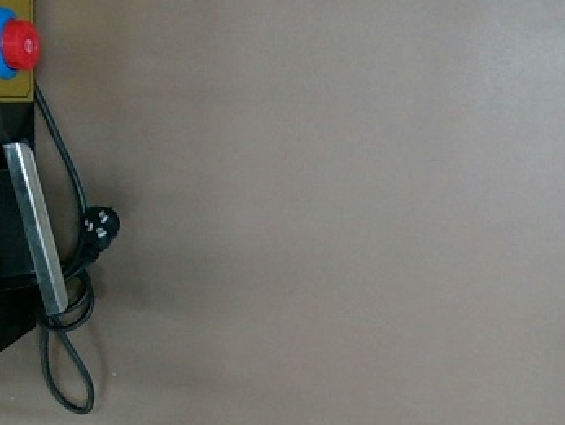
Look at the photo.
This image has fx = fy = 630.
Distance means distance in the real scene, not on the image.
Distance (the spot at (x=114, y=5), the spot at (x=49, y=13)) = 61 millimeters.
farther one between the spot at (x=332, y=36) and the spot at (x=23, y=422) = The spot at (x=23, y=422).
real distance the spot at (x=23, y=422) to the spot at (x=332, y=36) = 517 millimeters.
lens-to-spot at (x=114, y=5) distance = 596 millimeters.
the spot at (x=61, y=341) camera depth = 671 millimeters.
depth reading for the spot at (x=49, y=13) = 604 millimeters.
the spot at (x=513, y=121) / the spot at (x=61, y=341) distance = 502 millimeters.
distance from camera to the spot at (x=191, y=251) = 633 millimeters.
